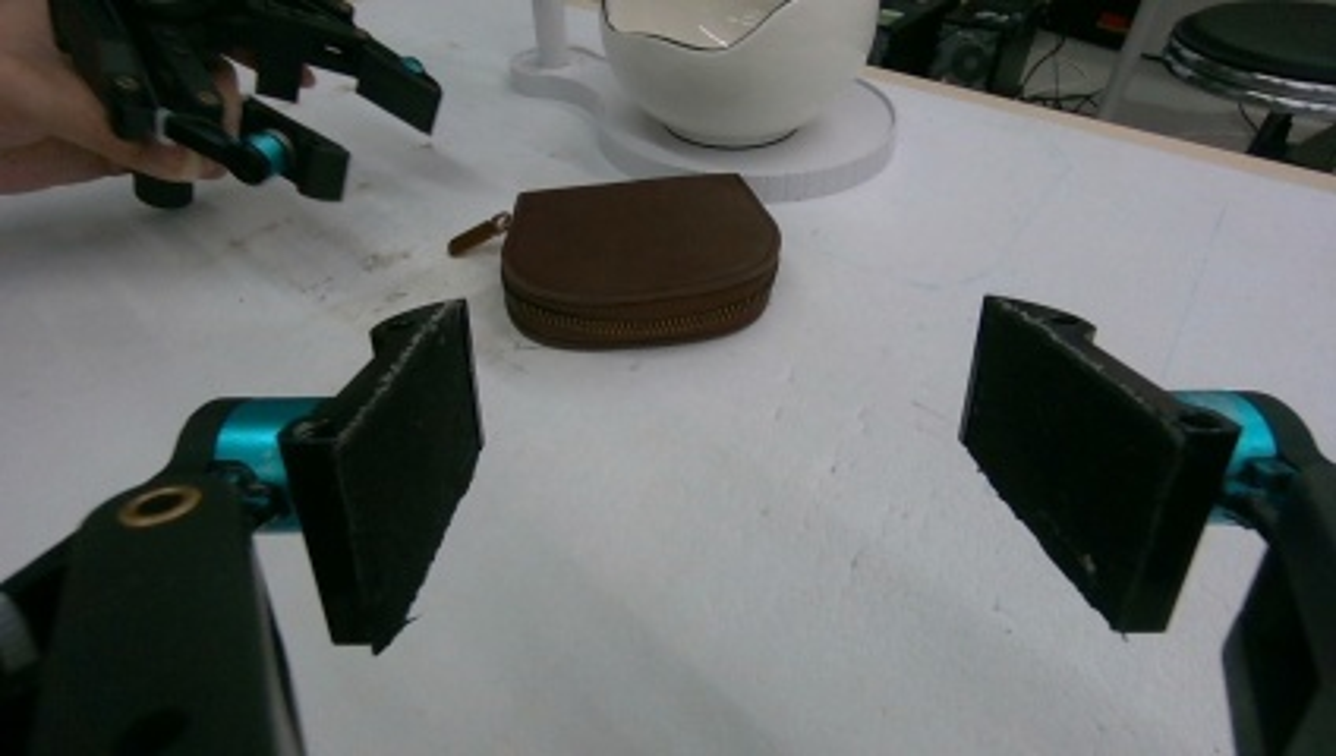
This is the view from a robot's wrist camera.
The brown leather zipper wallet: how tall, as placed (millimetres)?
Approx. 29 millimetres

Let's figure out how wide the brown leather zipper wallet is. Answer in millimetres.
Approx. 103 millimetres

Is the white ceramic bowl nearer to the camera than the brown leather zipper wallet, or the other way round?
The brown leather zipper wallet

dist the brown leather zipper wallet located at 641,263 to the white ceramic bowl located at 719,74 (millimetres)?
Approx. 109 millimetres

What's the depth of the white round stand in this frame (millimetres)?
Approx. 357 millimetres

